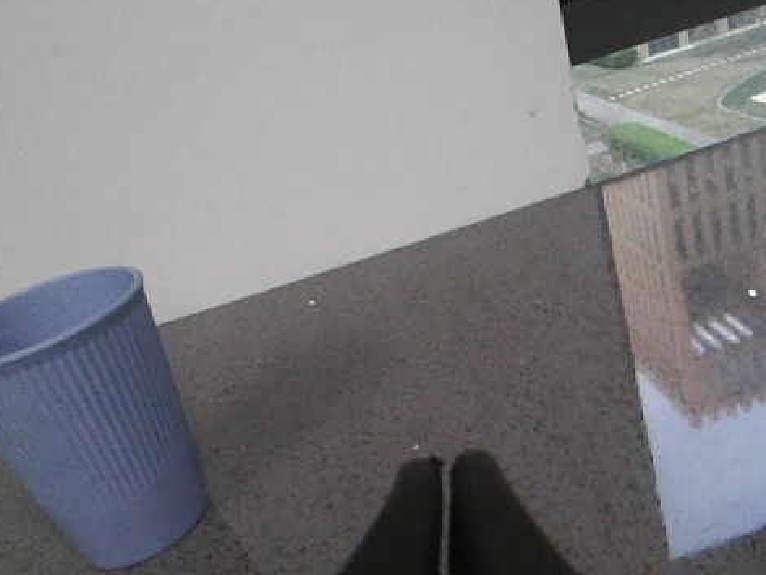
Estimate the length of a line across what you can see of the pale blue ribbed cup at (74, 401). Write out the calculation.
Real size ≈ 12.8 cm
Endpoints: (19, 291), (151, 555)
Apparent size = sqrt((151 - 19)^2 + (555 - 291)^2) = 295 px
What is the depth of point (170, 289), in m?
0.572
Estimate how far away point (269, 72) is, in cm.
53.1
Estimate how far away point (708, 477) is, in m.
0.297
